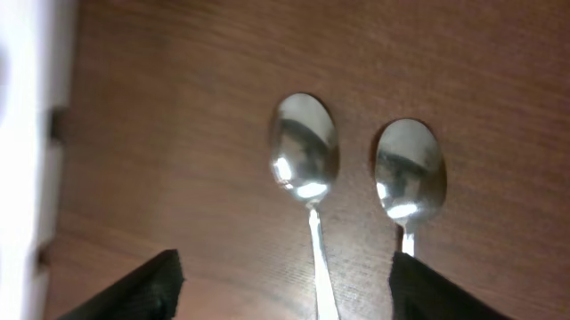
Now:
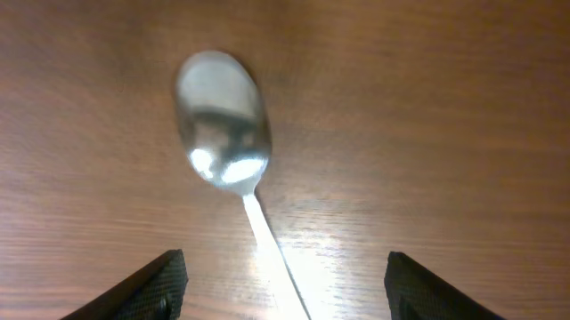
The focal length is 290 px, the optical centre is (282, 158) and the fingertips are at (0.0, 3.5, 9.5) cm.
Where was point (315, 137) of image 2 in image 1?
[469, 195]
